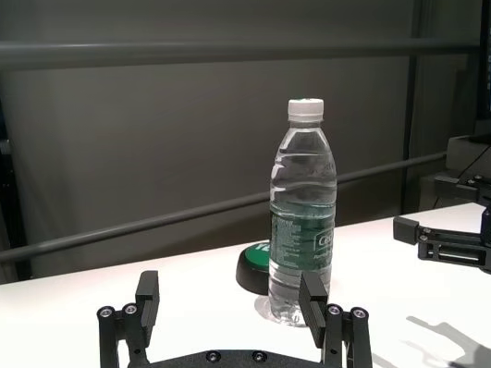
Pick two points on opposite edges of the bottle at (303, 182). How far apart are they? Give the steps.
Actual size: about 22.2 cm
Endpoints: (300, 325), (305, 99)
Apparent size = sqrt((305 - 300)^2 + (325 - 99)^2) = 226 px
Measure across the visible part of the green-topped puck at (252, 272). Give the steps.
Actual size: about 5.9 cm
Endpoints: (252, 245), (252, 292)
Apparent size = 292 - 245 = 47 px
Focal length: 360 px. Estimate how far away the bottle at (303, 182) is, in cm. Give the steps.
Distance = focal length * actual size / apparent size = 360 * 22.2 / 226 = 35.4 cm
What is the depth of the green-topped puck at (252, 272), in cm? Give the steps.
Distance = focal length * actual size / apparent size = 360 * 5.9 / 47 = 45.2 cm
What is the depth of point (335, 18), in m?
1.075
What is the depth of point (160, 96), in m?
0.894
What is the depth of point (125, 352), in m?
0.341
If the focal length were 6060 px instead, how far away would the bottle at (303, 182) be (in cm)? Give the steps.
Distance = focal length * actual size / apparent size = 6060 * 22.2 / 226 = 595.3 cm
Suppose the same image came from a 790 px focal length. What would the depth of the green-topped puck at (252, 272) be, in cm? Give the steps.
Distance = focal length * actual size / apparent size = 790 * 5.9 / 47 = 99.2 cm
